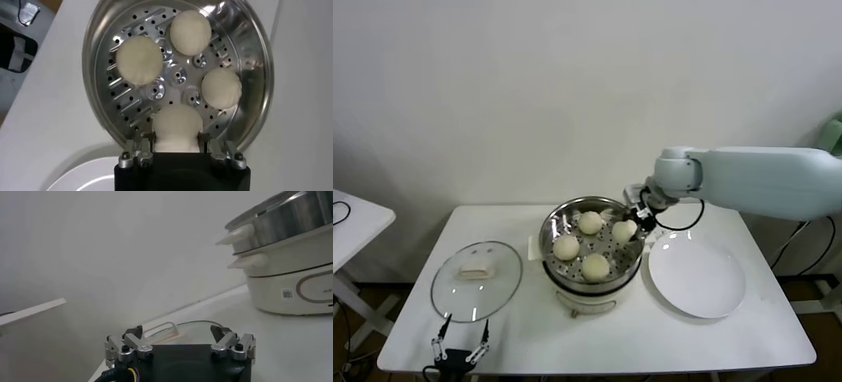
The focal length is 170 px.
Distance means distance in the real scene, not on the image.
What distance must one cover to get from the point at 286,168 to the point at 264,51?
1.489 ft

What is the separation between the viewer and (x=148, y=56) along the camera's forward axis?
0.244 meters

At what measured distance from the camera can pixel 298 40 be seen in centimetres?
59.9

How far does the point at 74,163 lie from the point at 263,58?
44.1 cm

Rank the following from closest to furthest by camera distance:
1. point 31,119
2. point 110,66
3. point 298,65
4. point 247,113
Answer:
point 110,66 → point 247,113 → point 31,119 → point 298,65

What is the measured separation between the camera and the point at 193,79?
0.316 m

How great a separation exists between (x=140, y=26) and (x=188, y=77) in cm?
12.2

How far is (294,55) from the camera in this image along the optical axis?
588 millimetres

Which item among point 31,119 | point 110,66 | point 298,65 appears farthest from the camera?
point 298,65

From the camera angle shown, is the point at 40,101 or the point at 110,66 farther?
the point at 40,101

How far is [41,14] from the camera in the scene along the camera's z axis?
82.0 cm

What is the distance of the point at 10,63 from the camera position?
74.0cm

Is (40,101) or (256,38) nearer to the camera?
(256,38)

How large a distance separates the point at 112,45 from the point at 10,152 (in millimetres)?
312

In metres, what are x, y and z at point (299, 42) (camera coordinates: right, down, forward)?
(0.464, -0.190, 0.600)

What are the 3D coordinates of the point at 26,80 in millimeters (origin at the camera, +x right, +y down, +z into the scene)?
(-305, -34, 362)

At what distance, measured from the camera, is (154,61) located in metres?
0.251

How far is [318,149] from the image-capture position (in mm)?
582

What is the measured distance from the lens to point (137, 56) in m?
0.240

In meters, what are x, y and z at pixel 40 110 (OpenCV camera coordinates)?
(-0.278, 0.031, 0.365)

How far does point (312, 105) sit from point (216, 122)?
494 millimetres

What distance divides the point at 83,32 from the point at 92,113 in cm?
19.5
